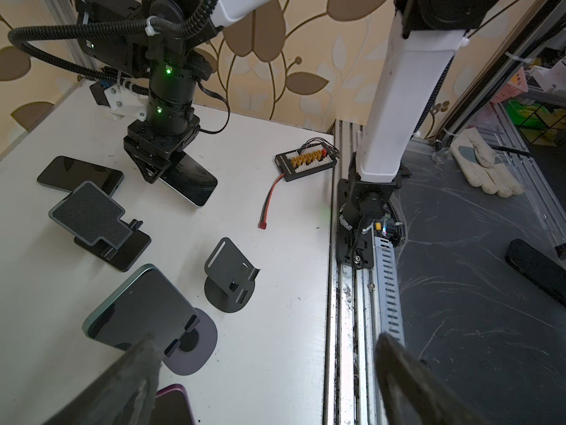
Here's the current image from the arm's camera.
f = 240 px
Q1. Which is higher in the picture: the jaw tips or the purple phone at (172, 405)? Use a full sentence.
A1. The jaw tips are higher in the picture.

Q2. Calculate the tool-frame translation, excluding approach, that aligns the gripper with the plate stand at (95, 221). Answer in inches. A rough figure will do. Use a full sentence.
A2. Aligning the claw with the plate stand at (95, 221) in the end effector's frame takes 10 in left and 3 in down.

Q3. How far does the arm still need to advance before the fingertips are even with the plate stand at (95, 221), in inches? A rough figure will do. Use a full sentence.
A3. To be level with the plate stand at (95, 221), the gripper must still advance 9 in.

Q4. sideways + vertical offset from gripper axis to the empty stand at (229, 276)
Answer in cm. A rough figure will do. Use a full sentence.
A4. To center the empty stand at (229, 276) on the tool axis, the gripper moves 6 cm left and 15 cm down.

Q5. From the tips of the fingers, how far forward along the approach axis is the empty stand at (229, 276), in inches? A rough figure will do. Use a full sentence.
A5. The forward distance from the fingertips along the gripper's axis to the empty stand at (229, 276) is 8 in.

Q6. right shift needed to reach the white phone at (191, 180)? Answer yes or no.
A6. no

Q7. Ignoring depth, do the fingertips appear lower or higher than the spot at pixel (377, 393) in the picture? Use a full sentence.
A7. In the picture, the fingertips appear higher than the spot at pixel (377, 393).

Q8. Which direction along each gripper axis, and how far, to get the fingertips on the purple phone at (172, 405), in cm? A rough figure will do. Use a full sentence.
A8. In the end effector's own frame, reaching the purple phone at (172, 405) takes a move of 9 cm left, 16 cm down and 6 cm forward.

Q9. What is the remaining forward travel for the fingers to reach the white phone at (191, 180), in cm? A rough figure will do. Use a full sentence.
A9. The forward distance from the fingertips along the gripper's axis to the white phone at (191, 180) is 34 cm.

